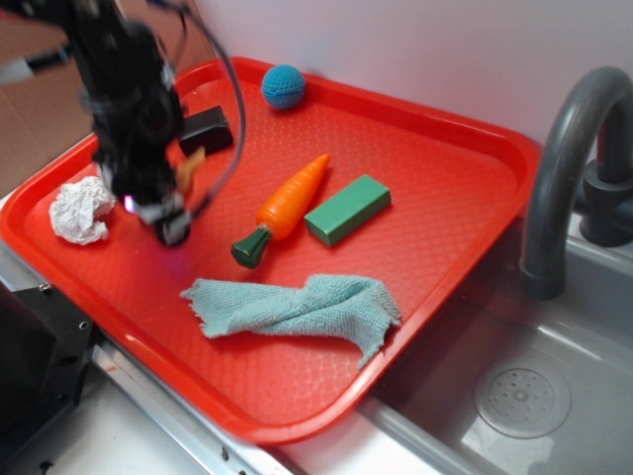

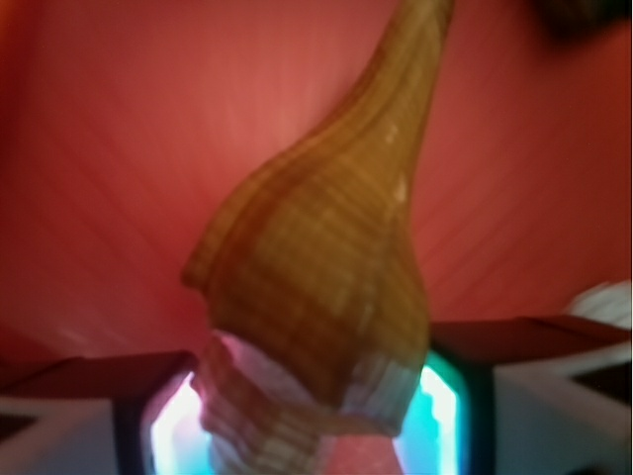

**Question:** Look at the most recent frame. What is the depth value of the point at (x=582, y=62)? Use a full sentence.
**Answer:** Looking through the camera, the point at (x=582, y=62) is about 8.9 cm away.

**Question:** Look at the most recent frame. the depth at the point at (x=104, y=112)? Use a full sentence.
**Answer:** The point at (x=104, y=112) has a depth from the camera of 7.5 cm.

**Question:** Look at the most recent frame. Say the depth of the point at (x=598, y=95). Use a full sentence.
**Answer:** The camera sees the point at (x=598, y=95) at a depth of 9.1 cm.

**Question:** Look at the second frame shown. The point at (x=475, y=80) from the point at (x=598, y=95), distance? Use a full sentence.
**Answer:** The distance of the point at (x=475, y=80) from the point at (x=598, y=95) is about 4.6 cm.

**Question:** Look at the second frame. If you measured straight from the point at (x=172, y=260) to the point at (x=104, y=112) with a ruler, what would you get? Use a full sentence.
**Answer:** The Euclidean distance from the point at (x=172, y=260) to the point at (x=104, y=112) measures 3.9 cm.

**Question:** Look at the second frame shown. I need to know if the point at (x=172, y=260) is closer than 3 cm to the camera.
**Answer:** No

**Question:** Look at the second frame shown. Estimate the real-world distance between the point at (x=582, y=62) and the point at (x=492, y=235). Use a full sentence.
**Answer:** Going straight from the point at (x=582, y=62) to the point at (x=492, y=235) covers 6.2 cm.

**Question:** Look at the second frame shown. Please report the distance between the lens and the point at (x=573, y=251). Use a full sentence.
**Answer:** From the lens, the point at (x=573, y=251) is about 9.7 cm away.

